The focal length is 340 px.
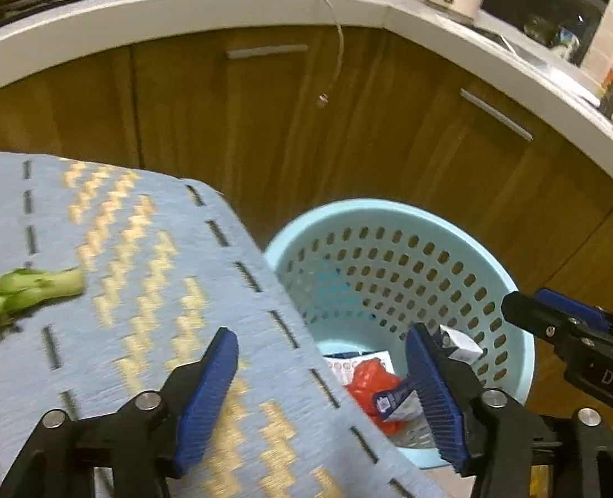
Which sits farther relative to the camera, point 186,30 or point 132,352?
point 186,30

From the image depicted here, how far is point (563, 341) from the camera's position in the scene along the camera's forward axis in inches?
4.94

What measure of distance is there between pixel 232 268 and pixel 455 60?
19.76 inches

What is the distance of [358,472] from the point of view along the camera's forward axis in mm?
146

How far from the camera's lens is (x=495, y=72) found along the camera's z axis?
42.3 centimetres

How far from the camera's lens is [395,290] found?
43.6 cm

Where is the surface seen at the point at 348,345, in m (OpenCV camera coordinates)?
(0.062, 0.146, 0.503)

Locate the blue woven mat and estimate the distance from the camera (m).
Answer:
[145,269], 0.184 m

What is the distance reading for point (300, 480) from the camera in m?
0.13

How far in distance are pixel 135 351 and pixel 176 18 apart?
348 millimetres

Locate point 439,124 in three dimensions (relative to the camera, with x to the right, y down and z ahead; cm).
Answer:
(24.0, -22.6, 55.9)

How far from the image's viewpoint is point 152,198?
22.3cm

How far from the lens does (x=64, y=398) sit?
126 millimetres

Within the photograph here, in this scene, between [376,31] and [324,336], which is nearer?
[324,336]

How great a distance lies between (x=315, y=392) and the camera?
0.554 ft

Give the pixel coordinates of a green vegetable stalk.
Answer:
(27, 294)

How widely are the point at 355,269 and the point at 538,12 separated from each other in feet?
3.40

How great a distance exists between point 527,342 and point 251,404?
26.6 cm

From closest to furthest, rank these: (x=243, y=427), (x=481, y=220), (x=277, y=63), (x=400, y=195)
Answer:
(x=243, y=427) → (x=277, y=63) → (x=481, y=220) → (x=400, y=195)
